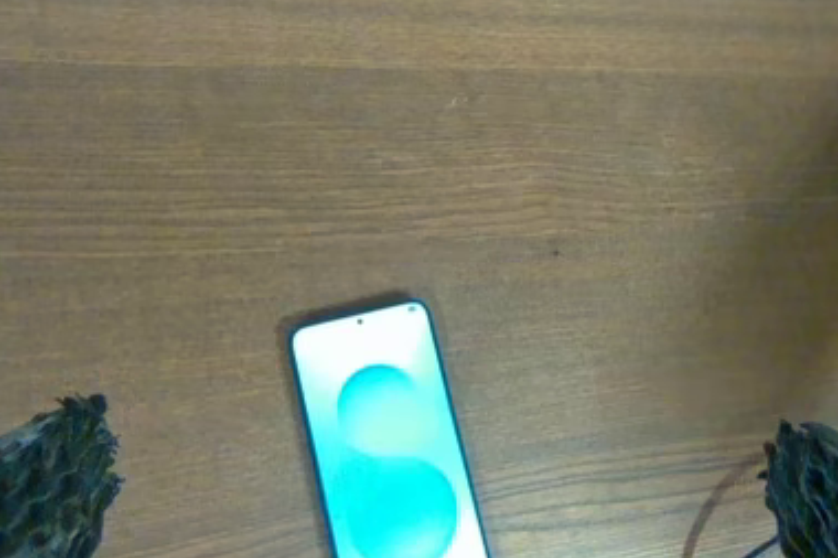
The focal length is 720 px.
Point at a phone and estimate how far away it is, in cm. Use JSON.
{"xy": [371, 384], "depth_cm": 36.7}
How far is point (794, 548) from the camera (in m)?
0.089
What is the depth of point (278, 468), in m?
0.353
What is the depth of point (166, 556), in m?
0.329
